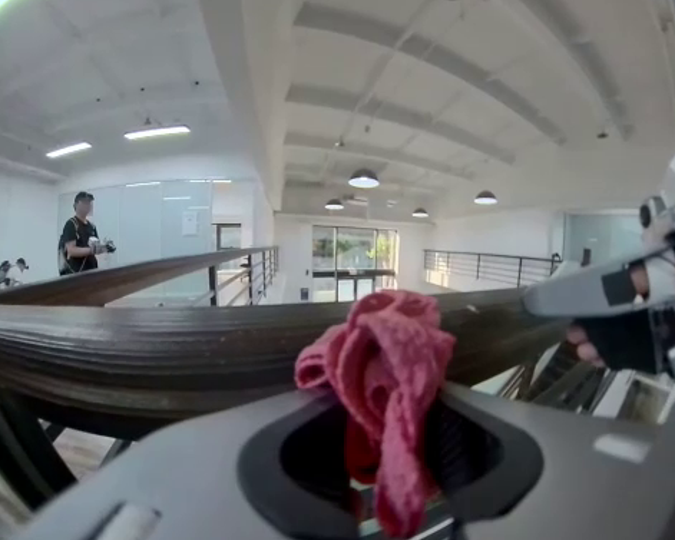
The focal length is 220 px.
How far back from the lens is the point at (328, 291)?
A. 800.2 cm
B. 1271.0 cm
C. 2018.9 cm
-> A. 800.2 cm
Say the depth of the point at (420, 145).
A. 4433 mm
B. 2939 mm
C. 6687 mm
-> A. 4433 mm
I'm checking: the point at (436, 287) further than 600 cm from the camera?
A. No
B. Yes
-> B. Yes
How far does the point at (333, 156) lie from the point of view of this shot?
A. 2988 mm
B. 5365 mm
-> B. 5365 mm
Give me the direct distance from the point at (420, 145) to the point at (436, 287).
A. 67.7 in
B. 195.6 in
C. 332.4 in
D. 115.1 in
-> B. 195.6 in
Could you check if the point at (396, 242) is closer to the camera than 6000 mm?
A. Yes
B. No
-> B. No
